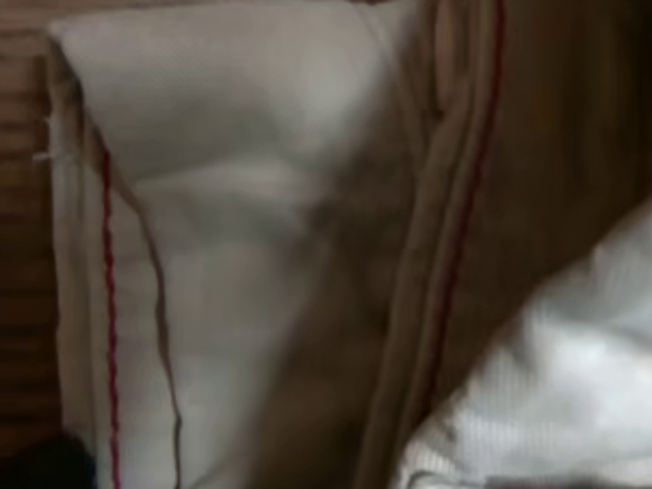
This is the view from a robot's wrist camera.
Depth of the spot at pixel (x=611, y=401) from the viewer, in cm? 6.9 centimetres.
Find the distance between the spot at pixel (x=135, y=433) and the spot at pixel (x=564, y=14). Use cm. 8.1 centimetres.
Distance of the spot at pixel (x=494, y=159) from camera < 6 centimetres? No.
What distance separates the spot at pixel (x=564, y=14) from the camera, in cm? 9.0 centimetres.
